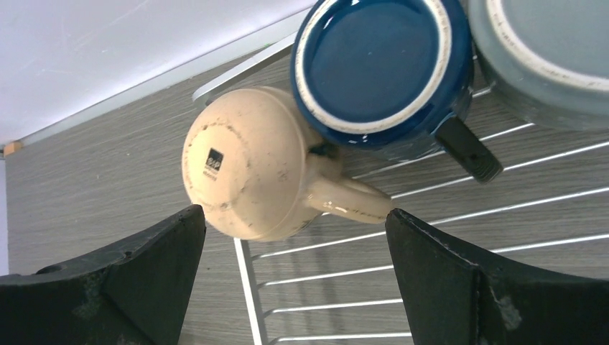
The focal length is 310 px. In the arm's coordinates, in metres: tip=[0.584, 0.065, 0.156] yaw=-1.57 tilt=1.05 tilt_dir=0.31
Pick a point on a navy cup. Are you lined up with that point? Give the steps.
Navy cup: at (380, 65)
Going straight down, the gripper lands at: (318, 213)
Gap right in the picture ≈ 0.043 m
Gap up in the picture ≈ 0.065 m
Picture right, in the arm's axes = (cos(yaw), sin(yaw)) = (cos(-1.57), sin(-1.57)) = (0.001, -1.000)
Picture up, in the arm's axes = (-sin(yaw), cos(yaw)) = (1.000, 0.001)
Move = gap right × picture right + gap up × picture up = 0.043 × (0.001, -1.000) + 0.065 × (1.000, 0.001) = (0.065, -0.043) m
Target = tip + move = (0.584, 0.065) + (0.065, -0.043) = (0.649, 0.022) m
Distance to move = √(0.065² + (-0.043)²) = 0.078 m
Lined up (within 0.02 m)? 0.078 ≥ 0.02, so no
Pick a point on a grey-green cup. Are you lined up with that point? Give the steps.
Grey-green cup: at (546, 57)
Going straight down, the gripper lands at: (318, 213)
Gap right in the picture ≈ 0.101 m
Gap up in the picture ≈ 0.055 m
Picture right, in the arm's axes = (cos(yaw), sin(yaw)) = (cos(-1.57), sin(-1.57)) = (0.001, -1.000)
Picture up, in the arm's axes = (-sin(yaw), cos(yaw)) = (1.000, 0.001)
Move = gap right × picture right + gap up × picture up = 0.101 × (0.001, -1.000) + 0.055 × (1.000, 0.001) = (0.055, -0.101) m
Target = tip + move = (0.584, 0.065) + (0.055, -0.101) = (0.639, -0.036) m
Distance to move = √(0.055² + (-0.101)²) = 0.115 m
Lined up (within 0.02 m)? 0.115 ≥ 0.02, so no
